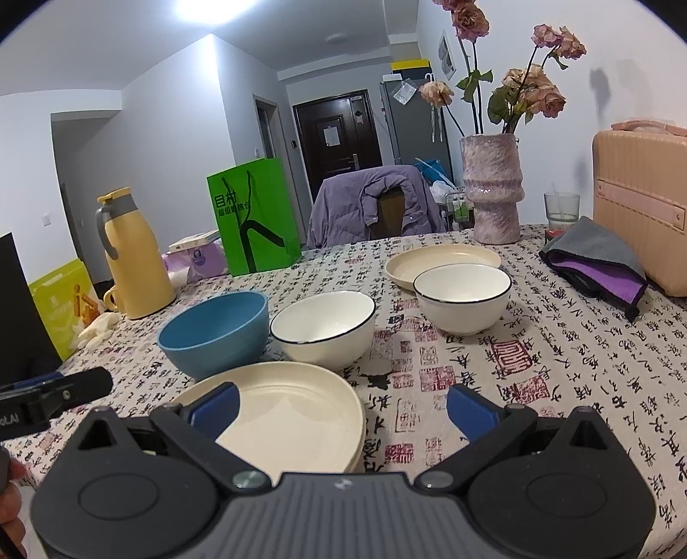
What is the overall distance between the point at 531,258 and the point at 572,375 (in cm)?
34.1

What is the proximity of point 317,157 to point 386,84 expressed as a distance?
2279 millimetres

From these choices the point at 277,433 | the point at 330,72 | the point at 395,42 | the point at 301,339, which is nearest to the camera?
the point at 277,433

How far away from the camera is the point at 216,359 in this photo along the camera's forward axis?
0.322 m

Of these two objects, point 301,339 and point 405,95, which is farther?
point 405,95

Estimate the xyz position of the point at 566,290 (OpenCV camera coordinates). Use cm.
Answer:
(32.8, -3.0, 39.0)

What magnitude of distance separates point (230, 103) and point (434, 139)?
2109 millimetres

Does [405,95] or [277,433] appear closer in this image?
[277,433]

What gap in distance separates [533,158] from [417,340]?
112.4 centimetres

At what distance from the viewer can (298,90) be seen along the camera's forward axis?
421.2 centimetres

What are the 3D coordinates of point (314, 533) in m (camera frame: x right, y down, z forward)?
(-0.005, 0.036, 0.042)

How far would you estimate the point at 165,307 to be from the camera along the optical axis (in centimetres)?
70.6

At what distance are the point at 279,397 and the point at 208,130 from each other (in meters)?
3.218

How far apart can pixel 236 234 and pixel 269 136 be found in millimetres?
3750

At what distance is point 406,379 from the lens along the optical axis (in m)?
0.318

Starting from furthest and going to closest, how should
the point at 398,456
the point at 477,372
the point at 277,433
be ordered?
1. the point at 477,372
2. the point at 277,433
3. the point at 398,456

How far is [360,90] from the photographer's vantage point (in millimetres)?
4123

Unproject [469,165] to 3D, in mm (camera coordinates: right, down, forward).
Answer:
(272, -315, 606)

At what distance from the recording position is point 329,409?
0.938ft

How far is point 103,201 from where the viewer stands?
568 millimetres

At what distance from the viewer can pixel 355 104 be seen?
13.983 feet

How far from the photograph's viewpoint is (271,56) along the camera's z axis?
3.256 meters

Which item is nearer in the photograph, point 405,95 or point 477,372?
point 477,372
